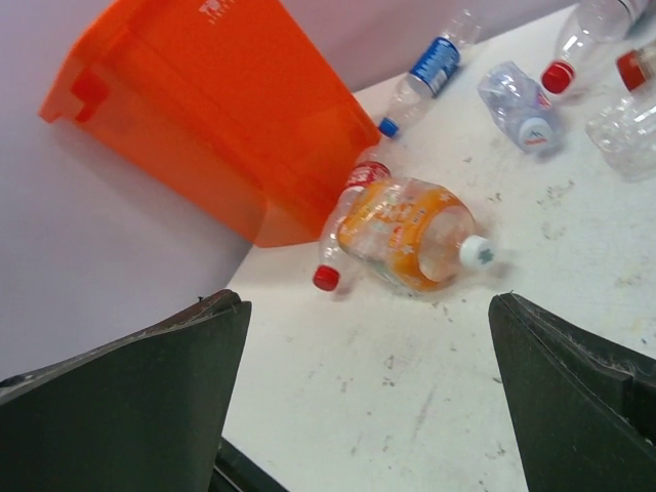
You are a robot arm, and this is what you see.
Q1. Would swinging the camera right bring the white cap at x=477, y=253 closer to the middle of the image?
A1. yes

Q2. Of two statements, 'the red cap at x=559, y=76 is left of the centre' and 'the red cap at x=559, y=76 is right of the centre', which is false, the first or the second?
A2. the first

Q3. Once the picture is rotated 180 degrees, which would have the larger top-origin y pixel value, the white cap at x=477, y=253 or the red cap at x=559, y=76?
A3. the red cap

